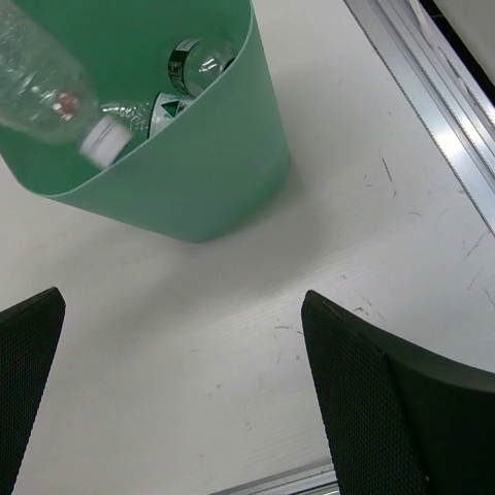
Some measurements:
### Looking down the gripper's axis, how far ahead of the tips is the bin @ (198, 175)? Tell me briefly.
17.4 centimetres ahead.

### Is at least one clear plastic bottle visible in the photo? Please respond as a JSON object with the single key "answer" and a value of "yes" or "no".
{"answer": "yes"}

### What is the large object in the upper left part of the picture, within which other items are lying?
A green bin

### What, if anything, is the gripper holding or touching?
Nothing

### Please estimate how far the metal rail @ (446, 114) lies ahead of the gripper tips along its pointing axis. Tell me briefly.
About 30.9 centimetres, forward only.

